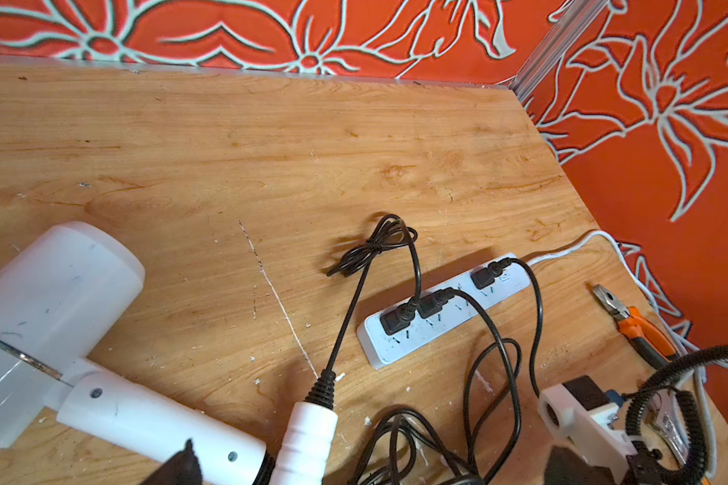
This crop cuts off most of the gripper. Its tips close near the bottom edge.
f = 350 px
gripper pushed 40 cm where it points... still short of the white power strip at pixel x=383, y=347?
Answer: no
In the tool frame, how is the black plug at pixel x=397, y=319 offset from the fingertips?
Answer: The TCP reaches the black plug at pixel x=397, y=319 after a tool-frame translation of 2.4 cm to the right, 8.8 cm down and 19.4 cm forward.
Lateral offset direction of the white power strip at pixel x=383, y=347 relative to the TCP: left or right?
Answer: Going by the photo, right.
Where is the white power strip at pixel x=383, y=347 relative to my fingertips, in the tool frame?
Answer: Move 1.2 cm to the right, 11.2 cm down and 18.8 cm forward.
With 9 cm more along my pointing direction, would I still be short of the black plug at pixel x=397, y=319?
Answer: yes
